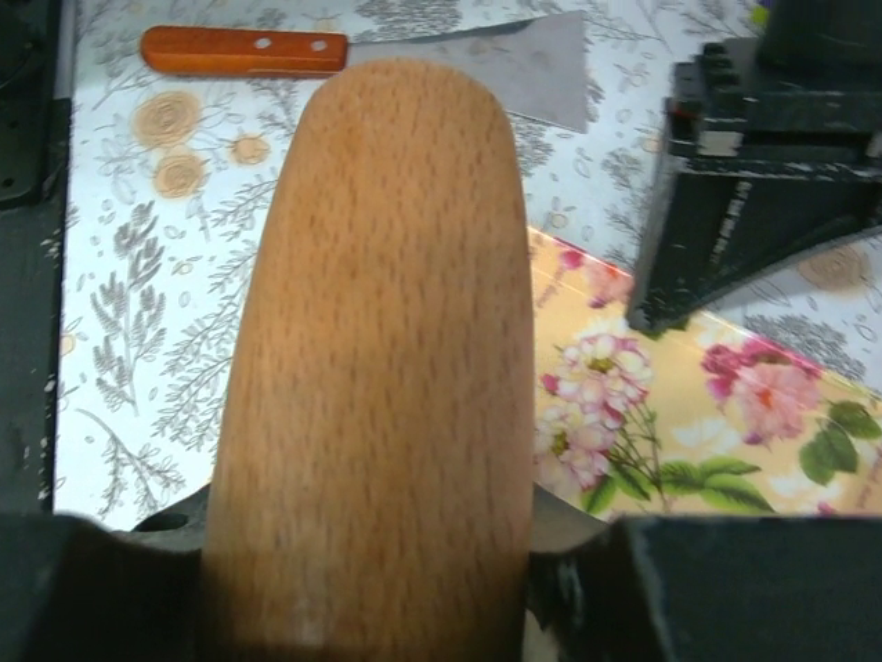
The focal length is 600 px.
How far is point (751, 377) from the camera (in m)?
0.24
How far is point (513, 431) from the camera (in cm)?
6.3
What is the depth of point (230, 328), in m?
0.28
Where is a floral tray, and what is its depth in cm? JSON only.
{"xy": [696, 422], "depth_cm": 23.4}
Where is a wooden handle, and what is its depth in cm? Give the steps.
Position in the image: (187, 51)
Edge pixels: (141, 49), (346, 58)
Span in pixels = √((346 − 141)² + (58 − 49)²) = 205 px
Actual span ≈ 11.3 cm
Distance = focal length × actual span / span in pixels = 600 × 11.3 / 205 = 33.1 cm
